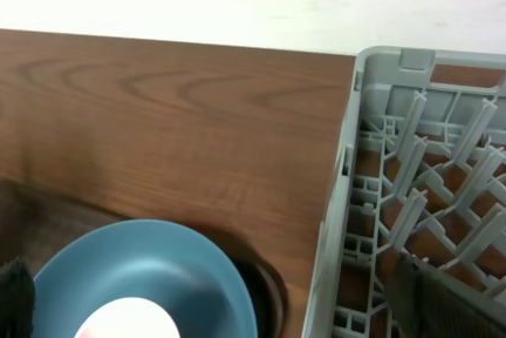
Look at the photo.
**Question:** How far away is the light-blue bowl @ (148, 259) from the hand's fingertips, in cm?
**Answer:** 27.1

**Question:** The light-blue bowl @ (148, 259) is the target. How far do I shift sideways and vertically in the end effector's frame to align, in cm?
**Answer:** left by 5.5 and down by 16.5

